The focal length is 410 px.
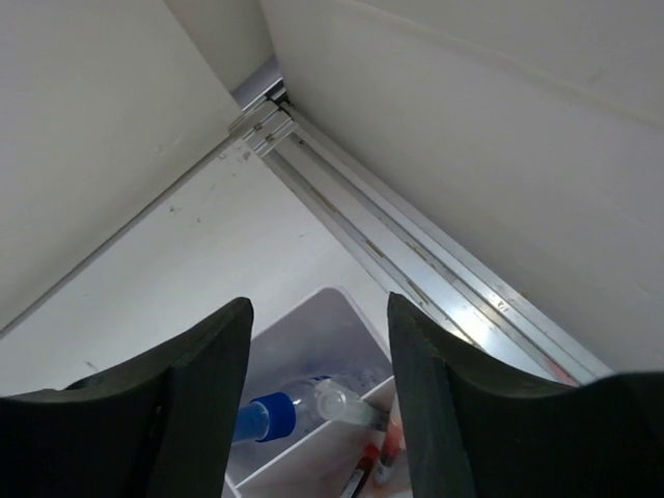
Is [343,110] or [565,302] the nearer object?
[565,302]

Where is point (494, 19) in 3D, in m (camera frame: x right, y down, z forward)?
(0.077, -0.112, 0.195)

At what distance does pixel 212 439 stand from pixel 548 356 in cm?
25.9

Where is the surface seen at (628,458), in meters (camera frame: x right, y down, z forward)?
(0.024, 0.017, 0.034)

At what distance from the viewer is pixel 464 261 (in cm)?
34.3

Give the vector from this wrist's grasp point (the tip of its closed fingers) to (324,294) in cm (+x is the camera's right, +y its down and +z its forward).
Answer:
(0.1, 0.1, 4.5)

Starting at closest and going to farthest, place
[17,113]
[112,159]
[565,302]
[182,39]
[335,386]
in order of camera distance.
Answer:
[335,386]
[565,302]
[17,113]
[182,39]
[112,159]

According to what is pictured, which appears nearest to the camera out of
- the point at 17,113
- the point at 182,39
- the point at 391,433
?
the point at 391,433

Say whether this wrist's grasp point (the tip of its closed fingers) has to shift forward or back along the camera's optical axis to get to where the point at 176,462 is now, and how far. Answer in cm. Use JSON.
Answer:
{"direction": "back", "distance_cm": 7.0}

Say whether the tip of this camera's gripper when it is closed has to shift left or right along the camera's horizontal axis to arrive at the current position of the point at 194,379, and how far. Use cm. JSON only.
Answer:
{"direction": "left", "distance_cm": 2.5}

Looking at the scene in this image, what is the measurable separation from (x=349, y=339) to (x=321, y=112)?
0.322 m

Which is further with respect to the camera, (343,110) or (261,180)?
(261,180)

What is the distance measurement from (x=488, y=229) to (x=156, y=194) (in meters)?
0.374

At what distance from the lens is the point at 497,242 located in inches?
12.36

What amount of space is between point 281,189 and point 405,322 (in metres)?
0.319

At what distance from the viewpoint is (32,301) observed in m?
0.474

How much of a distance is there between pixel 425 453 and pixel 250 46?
483mm

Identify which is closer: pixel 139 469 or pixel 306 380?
pixel 139 469

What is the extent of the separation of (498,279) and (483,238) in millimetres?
35

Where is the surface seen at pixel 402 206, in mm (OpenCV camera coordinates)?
(64, -42, 386)

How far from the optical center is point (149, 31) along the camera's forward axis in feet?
1.245

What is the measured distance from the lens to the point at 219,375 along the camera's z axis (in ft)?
0.352

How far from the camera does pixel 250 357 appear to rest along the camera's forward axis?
199 millimetres

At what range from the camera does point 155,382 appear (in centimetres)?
7.4

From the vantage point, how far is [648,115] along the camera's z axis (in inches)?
6.50

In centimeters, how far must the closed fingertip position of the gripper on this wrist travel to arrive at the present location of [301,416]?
9.1

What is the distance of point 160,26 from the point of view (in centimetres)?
38.2
